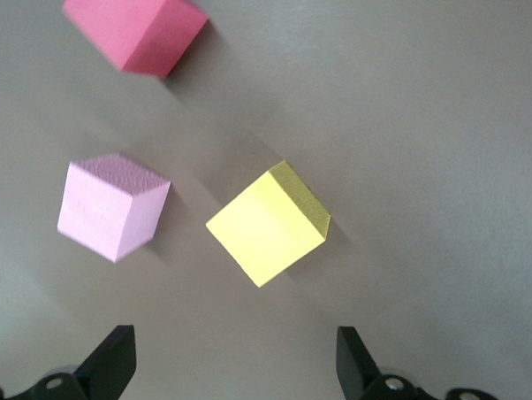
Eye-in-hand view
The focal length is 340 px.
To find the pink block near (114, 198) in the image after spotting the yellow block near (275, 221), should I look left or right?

Left

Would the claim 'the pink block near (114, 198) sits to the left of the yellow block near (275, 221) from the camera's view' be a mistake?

No

